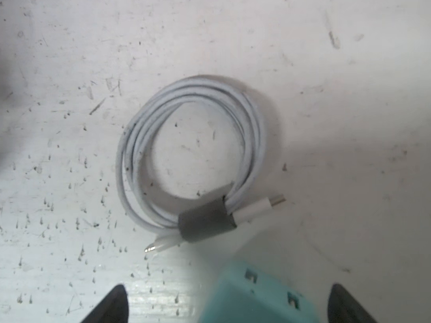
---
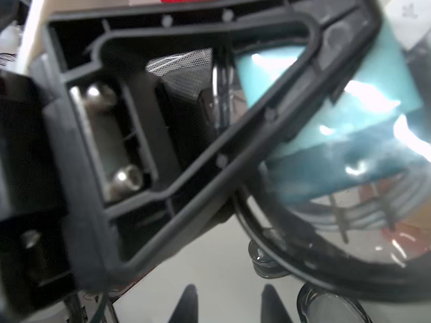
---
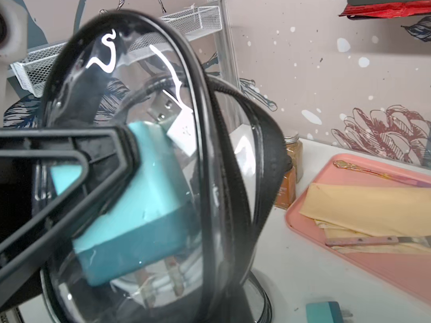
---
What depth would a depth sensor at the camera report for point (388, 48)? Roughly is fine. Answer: 55 centimeters
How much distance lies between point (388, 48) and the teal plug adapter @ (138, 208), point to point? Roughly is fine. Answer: 66 centimeters
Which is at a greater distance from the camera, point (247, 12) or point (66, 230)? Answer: point (247, 12)
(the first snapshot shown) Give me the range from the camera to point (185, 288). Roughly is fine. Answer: 13 centimeters
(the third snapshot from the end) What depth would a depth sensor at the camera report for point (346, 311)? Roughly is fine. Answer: 8 centimeters
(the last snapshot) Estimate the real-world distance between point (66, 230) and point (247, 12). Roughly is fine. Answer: 77 centimeters
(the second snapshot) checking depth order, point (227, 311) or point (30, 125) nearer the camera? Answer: point (30, 125)
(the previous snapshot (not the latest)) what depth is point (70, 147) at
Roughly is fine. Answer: 7 centimeters
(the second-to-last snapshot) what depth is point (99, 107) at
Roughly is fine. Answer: 7 centimeters
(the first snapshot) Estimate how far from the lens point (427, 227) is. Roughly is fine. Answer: 10 centimeters
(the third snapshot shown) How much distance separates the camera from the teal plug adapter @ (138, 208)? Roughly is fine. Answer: 9 centimeters
